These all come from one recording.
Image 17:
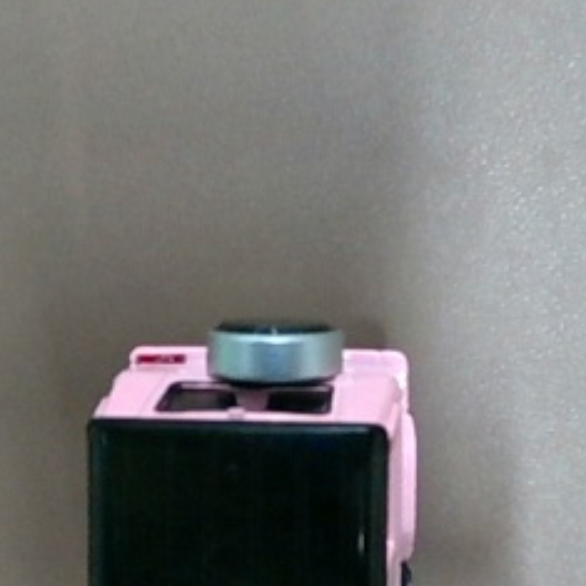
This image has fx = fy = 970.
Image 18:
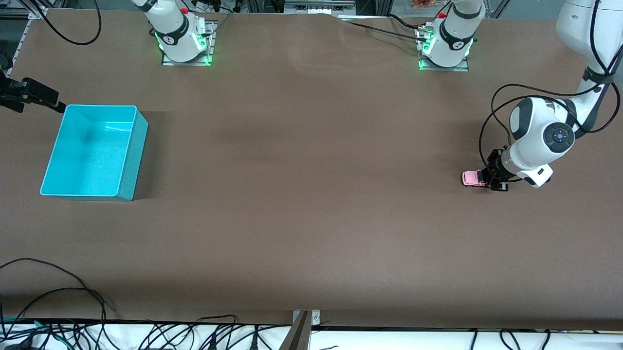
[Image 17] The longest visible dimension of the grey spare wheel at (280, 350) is 19 millimeters.
